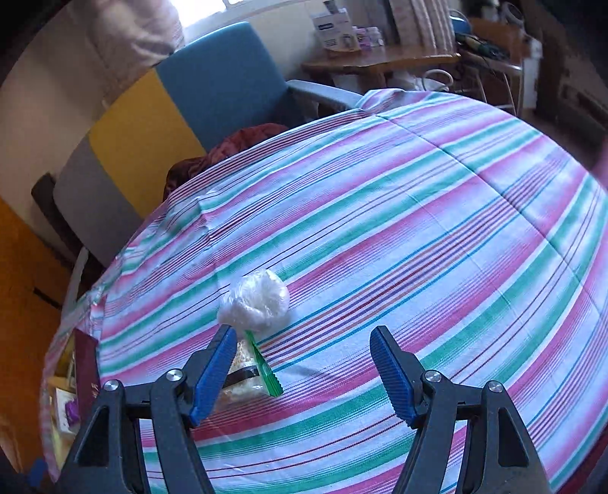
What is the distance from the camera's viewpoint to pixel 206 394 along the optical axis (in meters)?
0.07

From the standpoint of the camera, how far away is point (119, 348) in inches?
9.99

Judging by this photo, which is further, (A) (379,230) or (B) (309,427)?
(A) (379,230)

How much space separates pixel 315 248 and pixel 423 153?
195 mm

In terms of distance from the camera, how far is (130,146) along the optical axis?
597 millimetres

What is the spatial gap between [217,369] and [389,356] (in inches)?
2.77

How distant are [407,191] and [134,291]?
41.2 cm

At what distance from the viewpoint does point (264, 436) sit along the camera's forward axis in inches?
5.80

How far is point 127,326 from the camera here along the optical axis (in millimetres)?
270

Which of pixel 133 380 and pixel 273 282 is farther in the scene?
pixel 133 380

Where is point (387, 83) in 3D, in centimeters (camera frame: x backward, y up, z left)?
(-63.1, 68.6, -31.8)

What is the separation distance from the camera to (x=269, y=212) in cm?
27.8

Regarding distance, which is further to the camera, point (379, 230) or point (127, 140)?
point (127, 140)

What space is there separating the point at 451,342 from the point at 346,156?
0.855 feet

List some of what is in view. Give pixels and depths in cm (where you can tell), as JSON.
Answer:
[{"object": "packet", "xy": [247, 374], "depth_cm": 15.8}, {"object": "white bag", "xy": [258, 300], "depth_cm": 18.4}, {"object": "wooden side table", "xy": [380, 61]}]

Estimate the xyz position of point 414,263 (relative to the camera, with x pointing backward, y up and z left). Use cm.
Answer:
(-18.4, 0.3, -9.5)

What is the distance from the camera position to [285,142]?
363mm

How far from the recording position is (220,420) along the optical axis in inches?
6.44
